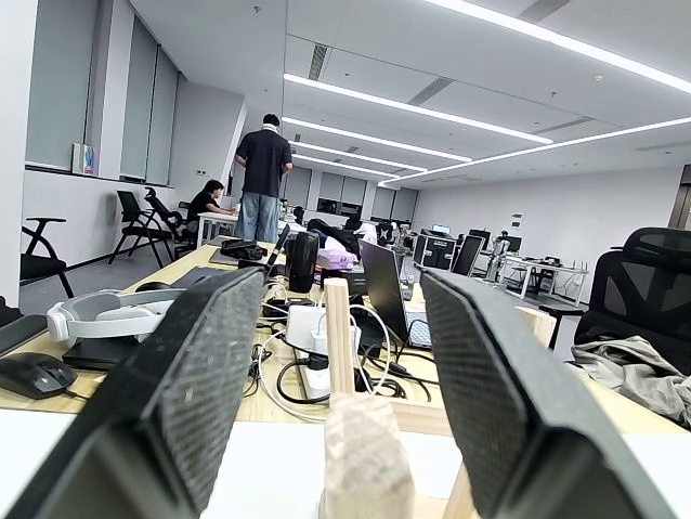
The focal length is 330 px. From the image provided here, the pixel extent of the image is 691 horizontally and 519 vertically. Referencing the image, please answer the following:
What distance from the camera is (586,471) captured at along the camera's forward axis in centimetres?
4.6

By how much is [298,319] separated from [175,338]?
570 millimetres

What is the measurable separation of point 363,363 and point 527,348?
2.031 ft

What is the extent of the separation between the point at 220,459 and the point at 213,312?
3.3 cm

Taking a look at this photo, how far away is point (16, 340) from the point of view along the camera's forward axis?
530 mm

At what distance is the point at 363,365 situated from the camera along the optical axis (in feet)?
2.12

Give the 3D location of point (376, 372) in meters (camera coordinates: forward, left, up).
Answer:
(0.644, -0.061, -0.223)

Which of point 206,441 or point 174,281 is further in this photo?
point 174,281

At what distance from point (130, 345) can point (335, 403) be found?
21.78 inches

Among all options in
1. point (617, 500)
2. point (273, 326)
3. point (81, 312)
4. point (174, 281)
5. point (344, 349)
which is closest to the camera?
point (617, 500)

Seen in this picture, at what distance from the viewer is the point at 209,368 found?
0.213ft

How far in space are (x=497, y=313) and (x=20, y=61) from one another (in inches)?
71.07

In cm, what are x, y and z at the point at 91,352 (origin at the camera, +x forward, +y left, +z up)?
(49.0, 38.3, -14.1)

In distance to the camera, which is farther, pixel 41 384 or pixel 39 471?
pixel 41 384

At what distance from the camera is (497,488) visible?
5.9 centimetres

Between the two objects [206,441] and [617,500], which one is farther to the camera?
[206,441]

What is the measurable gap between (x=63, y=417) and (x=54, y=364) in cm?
10.3

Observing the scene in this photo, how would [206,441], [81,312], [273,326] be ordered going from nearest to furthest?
1. [206,441]
2. [81,312]
3. [273,326]

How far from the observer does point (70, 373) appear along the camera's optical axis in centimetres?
44.9

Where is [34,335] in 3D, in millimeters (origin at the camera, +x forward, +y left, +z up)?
(555, 536, -131)

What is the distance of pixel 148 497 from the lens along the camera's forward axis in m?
0.05

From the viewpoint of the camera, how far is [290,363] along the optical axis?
608 millimetres

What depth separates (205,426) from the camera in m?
0.06
